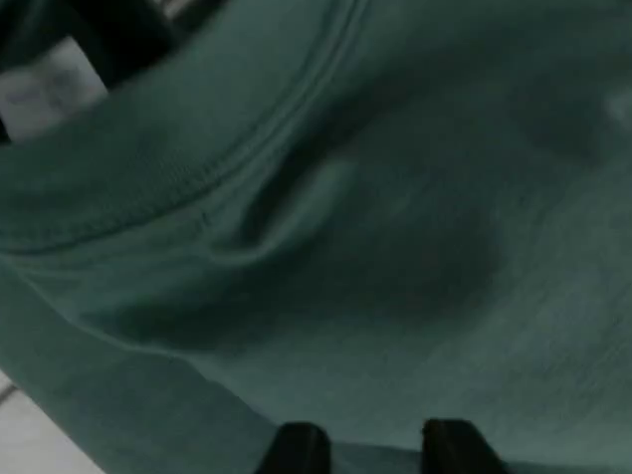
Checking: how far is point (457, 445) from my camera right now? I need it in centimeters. about 10.4 centimeters
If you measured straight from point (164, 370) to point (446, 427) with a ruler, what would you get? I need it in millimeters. about 115 millimeters
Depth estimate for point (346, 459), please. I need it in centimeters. about 20.5 centimeters
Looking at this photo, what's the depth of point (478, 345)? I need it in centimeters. about 19.1 centimeters
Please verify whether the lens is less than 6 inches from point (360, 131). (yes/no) no
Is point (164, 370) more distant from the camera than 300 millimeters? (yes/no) no
